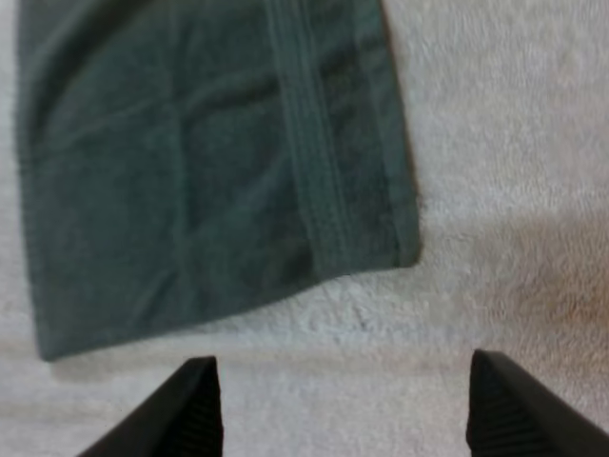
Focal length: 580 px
Query: Which is nearest the camera out of the point at (x=581, y=315) and the point at (x=98, y=430)?
Result: the point at (x=581, y=315)
Query: Which is nearest the camera out of the point at (x=585, y=347) and the point at (x=287, y=218)?
Result: the point at (x=585, y=347)
Query: How far apart, point to point, are the point at (x=287, y=218) and the point at (x=585, y=347)?
Result: 17.3 cm
